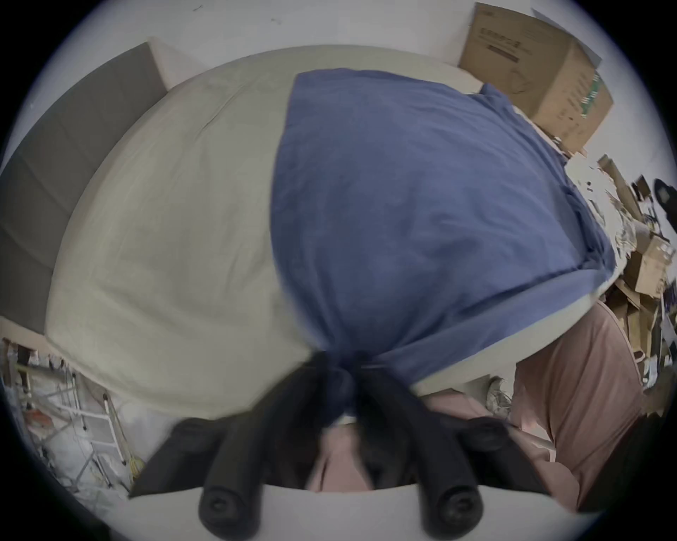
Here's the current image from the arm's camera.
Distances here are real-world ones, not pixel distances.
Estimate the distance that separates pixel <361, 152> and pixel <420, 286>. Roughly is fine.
13 cm or so.
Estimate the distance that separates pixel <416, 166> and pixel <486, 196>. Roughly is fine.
8 cm or so.
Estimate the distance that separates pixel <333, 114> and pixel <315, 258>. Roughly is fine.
18 cm or so.
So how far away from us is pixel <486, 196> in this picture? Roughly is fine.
Looks like 16 cm.
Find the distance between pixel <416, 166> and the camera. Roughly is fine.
Roughly 16 cm.
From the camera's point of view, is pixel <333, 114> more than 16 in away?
no
